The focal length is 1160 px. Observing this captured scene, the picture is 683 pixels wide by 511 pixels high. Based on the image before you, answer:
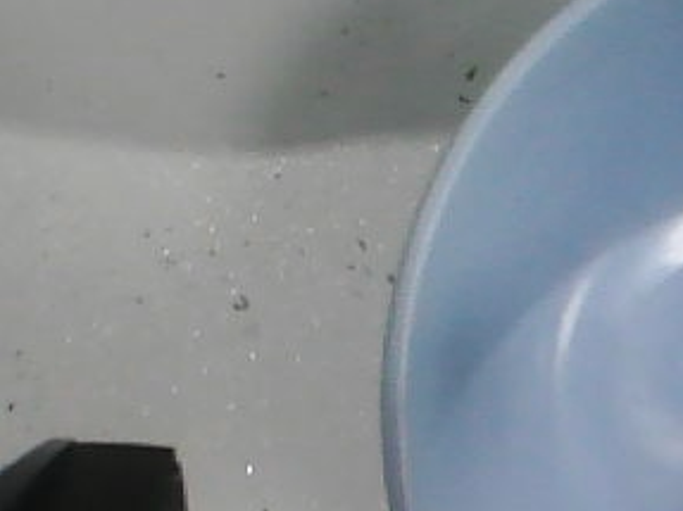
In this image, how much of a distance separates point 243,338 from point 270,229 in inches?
0.78

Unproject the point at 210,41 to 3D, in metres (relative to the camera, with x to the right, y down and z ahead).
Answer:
(-0.023, -0.038, 0.213)

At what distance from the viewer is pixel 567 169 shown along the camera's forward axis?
181mm

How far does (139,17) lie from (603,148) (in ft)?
0.285

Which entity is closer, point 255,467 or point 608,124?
point 608,124

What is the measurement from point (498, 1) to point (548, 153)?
0.049m

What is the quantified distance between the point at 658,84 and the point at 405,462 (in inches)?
2.93

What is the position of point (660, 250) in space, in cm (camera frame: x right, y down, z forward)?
(5.7, -0.1, 20.6)

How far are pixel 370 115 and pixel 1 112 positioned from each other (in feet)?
0.211

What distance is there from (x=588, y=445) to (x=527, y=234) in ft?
0.140

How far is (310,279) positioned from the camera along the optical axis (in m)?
0.207

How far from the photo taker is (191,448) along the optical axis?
0.203 meters

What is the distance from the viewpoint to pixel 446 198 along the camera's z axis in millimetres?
153

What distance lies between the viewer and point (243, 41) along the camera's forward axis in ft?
0.698

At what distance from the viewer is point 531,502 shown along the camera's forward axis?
198 millimetres

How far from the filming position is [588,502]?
200mm

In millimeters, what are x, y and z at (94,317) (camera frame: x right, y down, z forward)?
(-42, 11, 207)

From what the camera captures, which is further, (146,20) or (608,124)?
(146,20)

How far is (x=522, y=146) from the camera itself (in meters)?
0.166

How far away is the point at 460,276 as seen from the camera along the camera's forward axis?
167 millimetres
